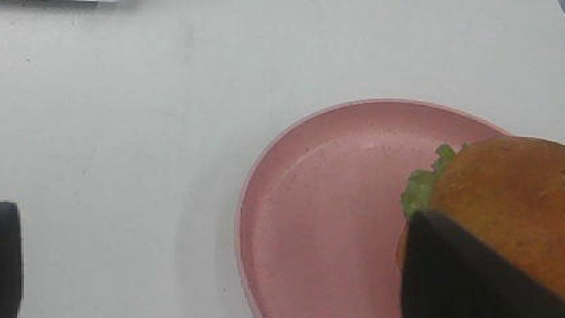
how far to the burger at pixel (532, 217) from the fingertips Answer: My estimate: 19.0 cm.
how far to the round pink plate at pixel (326, 238) from the fingertips Answer: My estimate: 27.3 cm.
